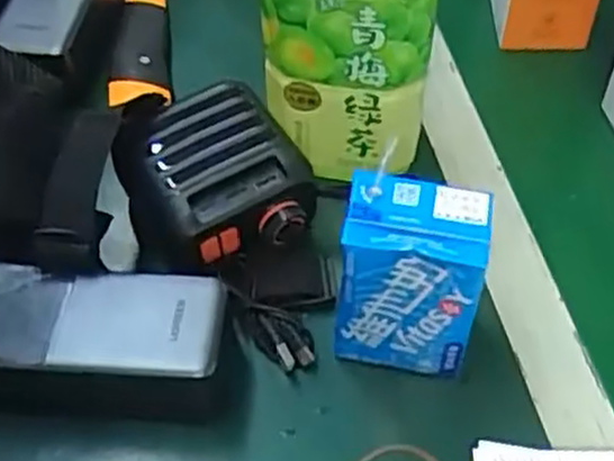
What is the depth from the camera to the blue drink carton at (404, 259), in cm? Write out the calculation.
Edges: (426, 181), (391, 368)
Physical size across the line of sight ≈ 9.2 cm
Size in pixels = √((426 − 391)² + (368 − 181)²) = 190 px
Focal length ≈ 830 px
Depth = focal length × physical size / size in pixels = 830 × 9.2 / 190 = 40.2 cm
